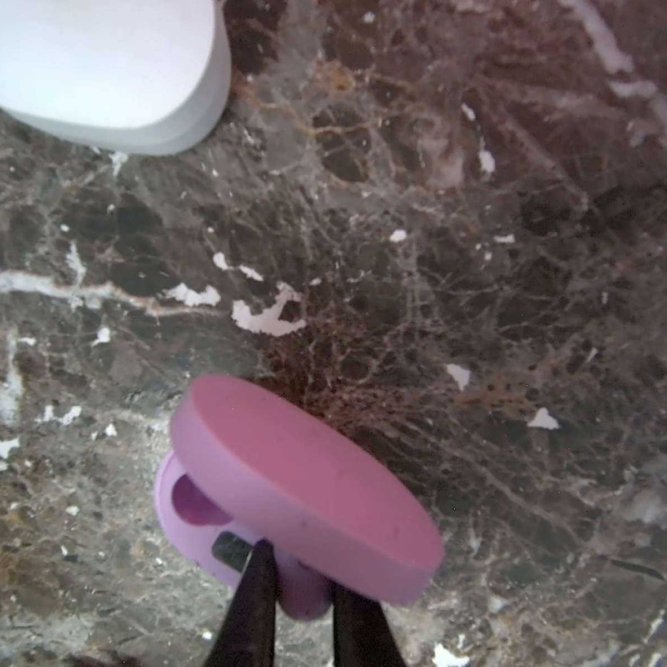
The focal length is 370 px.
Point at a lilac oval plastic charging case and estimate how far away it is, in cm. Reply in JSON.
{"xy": [262, 473], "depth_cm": 5.8}
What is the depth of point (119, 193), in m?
0.104
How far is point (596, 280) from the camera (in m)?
0.103
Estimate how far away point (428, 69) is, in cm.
9.8
